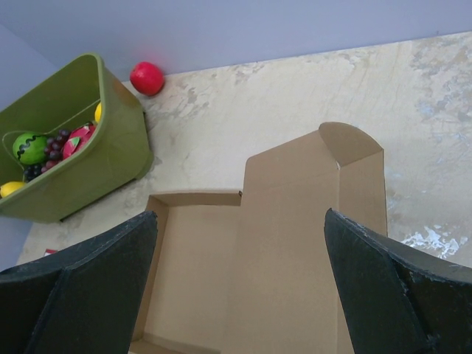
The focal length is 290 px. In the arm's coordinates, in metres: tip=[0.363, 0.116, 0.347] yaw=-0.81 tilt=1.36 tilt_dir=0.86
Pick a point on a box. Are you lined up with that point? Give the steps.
Box: pixel (264, 274)
Spot straight below the gripper: (313, 273)
Error right in the image ~ -0.070 m
Error up in the image ~ 0.008 m
Image right, in the arm's axes = (cos(yaw), sin(yaw)) = (cos(-0.81), sin(-0.81)) = (0.689, -0.724)
Image up, in the arm's axes = (-sin(yaw), cos(yaw)) = (0.724, 0.689)
Move = error right * image right + error up * image up = -0.070 * (0.689, -0.724) + 0.008 * (0.724, 0.689) = (-0.042, 0.056) m
Goal = tip + move = (0.363, 0.116) + (-0.042, 0.056) = (0.321, 0.172) m
Distance to move = sqrt((-0.042)**2 + 0.056**2) = 0.070 m
Lined up (within 0.02 m)? 0.070 >= 0.02, so no
